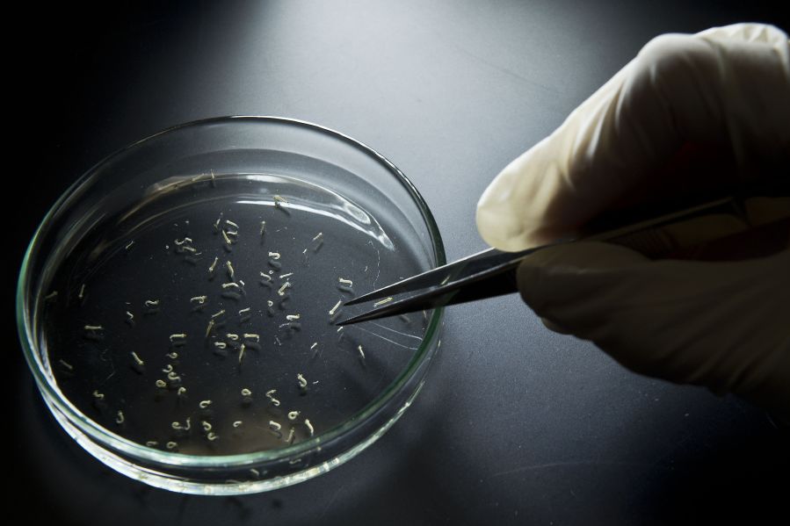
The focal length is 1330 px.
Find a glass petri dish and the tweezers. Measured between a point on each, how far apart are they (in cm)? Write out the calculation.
Glass petri dish: at (228, 304), depth ≈ 31.4 cm
Tweezers: at (664, 226), depth ≈ 26.4 cm
Offset across the image ≈ 9.7 cm
Depth offset = 31.4 − 26.4 = 5.0 cm
Total distance = √(offset across the image² + depth offset²) = √(9.7² + 5.0²) = 10.9 cm
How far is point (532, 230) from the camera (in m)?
0.30
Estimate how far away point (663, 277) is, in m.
0.26
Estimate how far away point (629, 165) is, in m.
0.28
